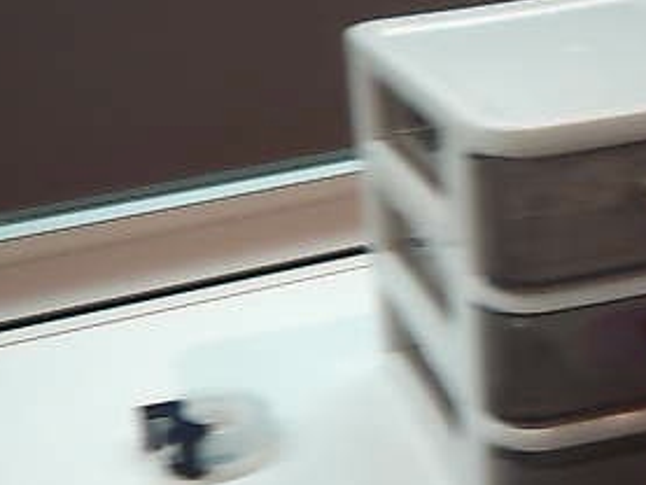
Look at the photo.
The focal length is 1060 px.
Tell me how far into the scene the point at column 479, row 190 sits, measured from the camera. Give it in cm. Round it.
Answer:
30 cm
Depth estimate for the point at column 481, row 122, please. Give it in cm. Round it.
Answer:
30 cm
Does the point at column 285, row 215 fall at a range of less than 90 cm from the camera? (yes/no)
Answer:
yes
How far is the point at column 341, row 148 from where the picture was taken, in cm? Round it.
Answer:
71 cm
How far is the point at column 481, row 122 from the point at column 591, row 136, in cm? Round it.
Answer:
3 cm
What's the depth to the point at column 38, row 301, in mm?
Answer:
580 mm
